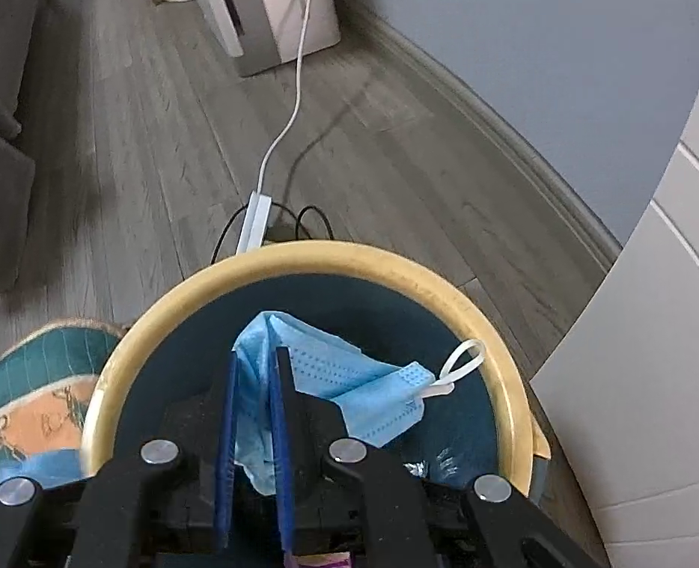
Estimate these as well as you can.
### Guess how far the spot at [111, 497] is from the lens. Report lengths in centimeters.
approx. 6.0 cm

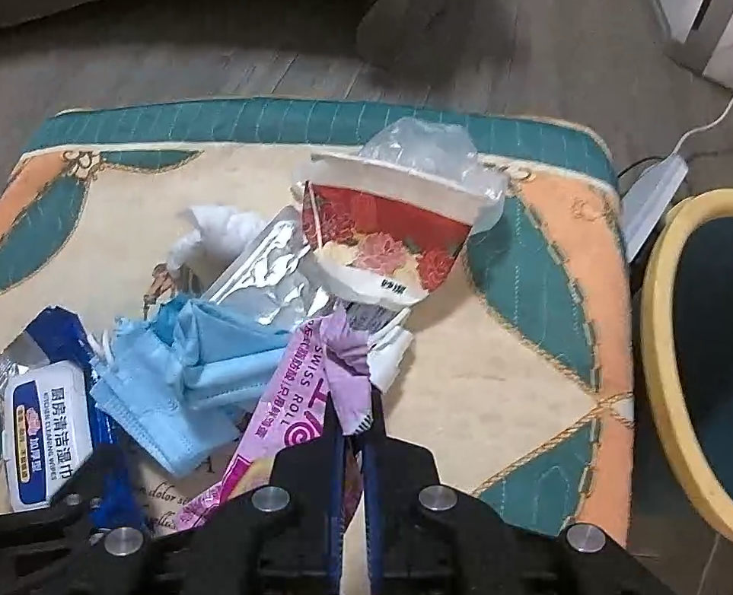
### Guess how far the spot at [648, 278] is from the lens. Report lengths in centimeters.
approx. 24.6 cm

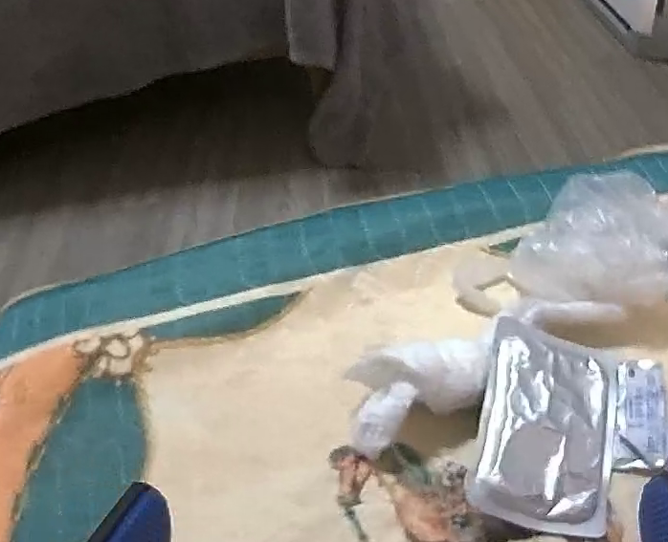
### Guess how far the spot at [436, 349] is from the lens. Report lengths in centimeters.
approx. 26.5 cm

